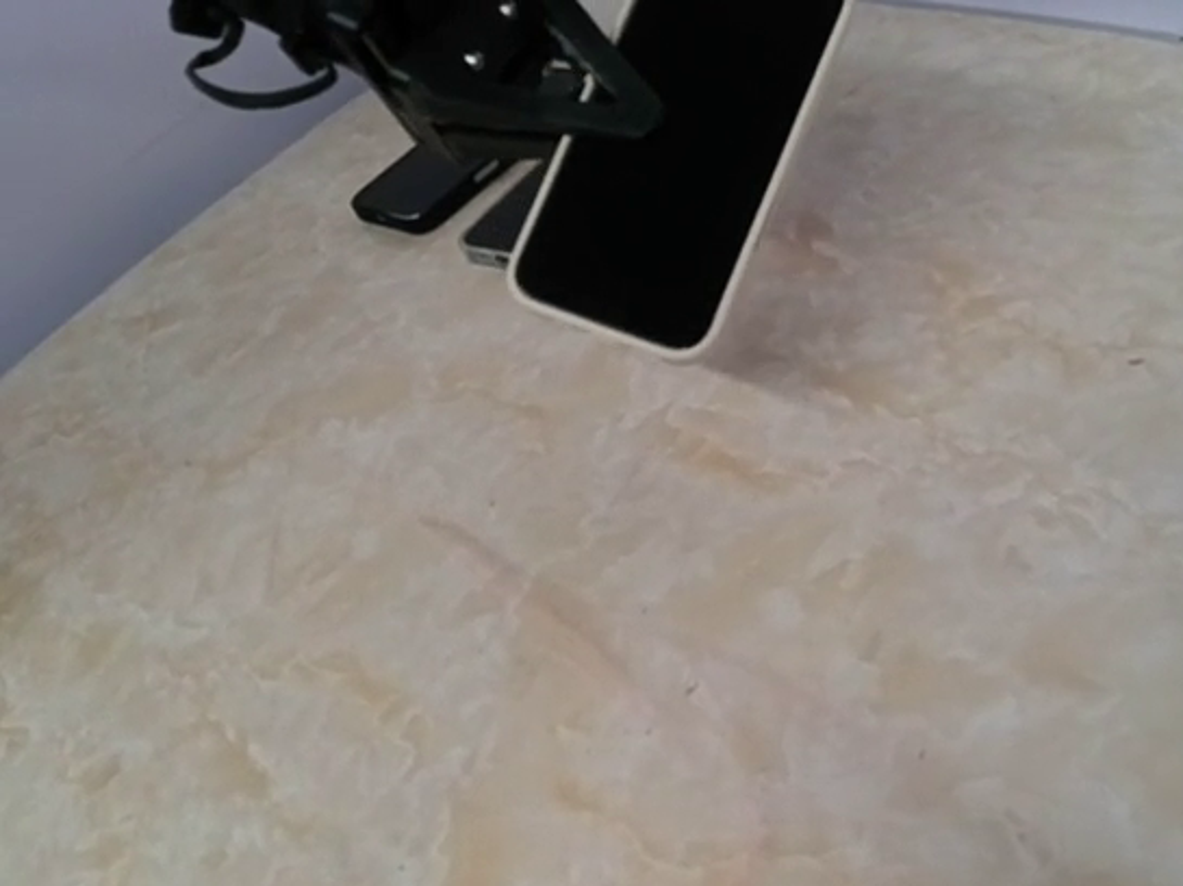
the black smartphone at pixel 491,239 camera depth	0.528 m
